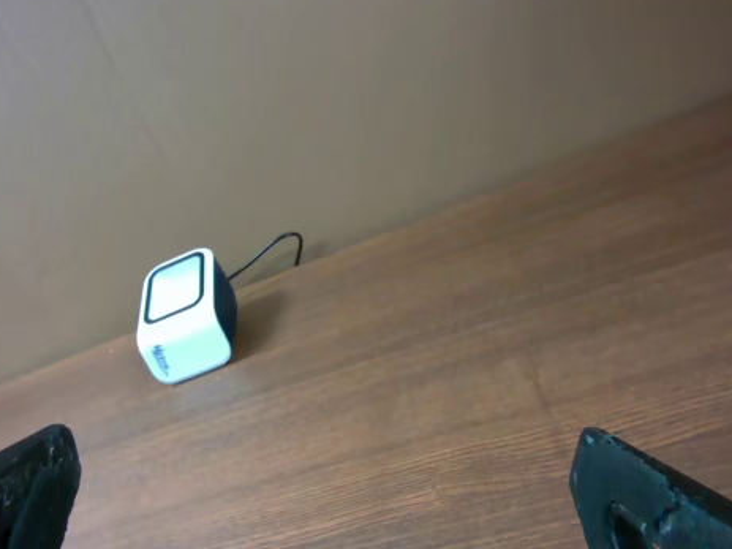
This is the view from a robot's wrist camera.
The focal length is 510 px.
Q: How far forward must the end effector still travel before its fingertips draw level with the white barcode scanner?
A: 38.8 centimeters
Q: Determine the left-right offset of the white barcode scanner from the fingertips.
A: left 14.2 centimeters
